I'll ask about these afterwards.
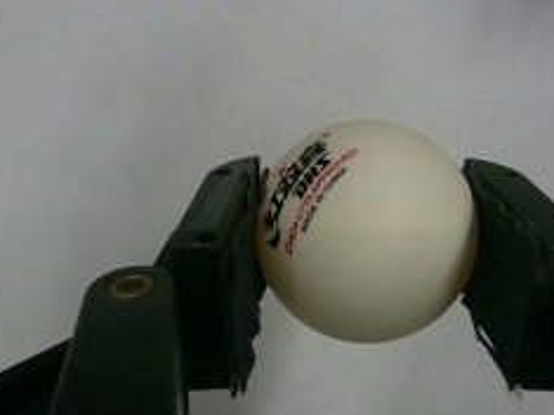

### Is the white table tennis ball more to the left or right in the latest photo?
right

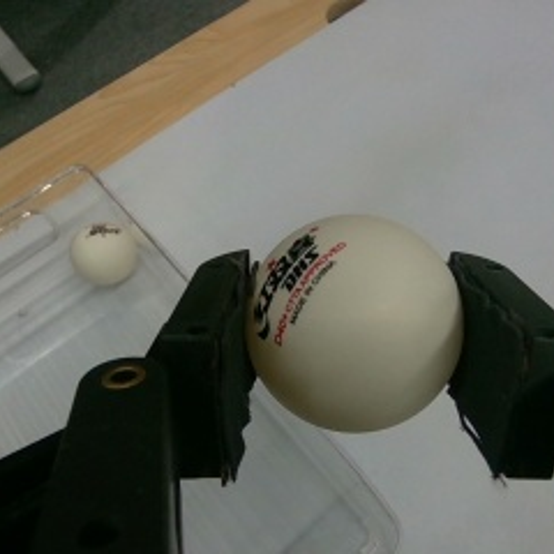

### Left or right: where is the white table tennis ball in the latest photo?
left

